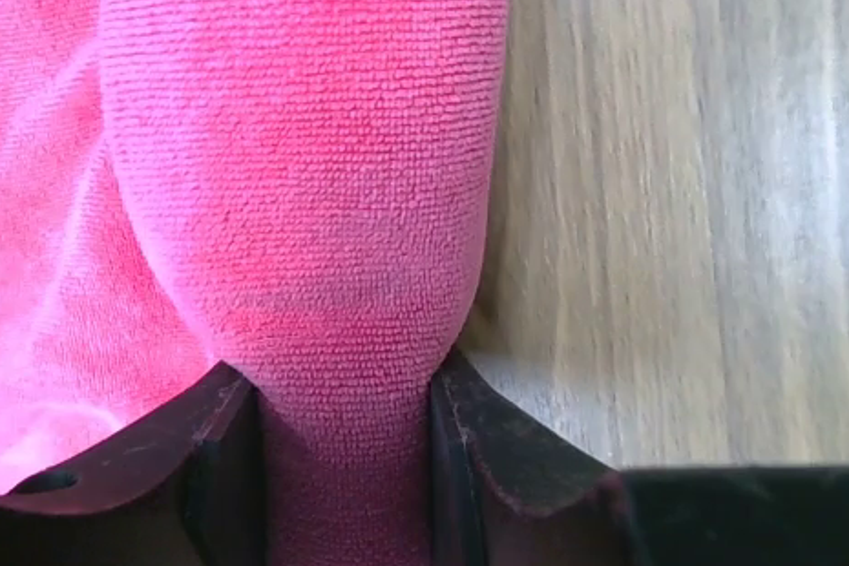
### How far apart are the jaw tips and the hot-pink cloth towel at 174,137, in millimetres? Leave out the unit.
62

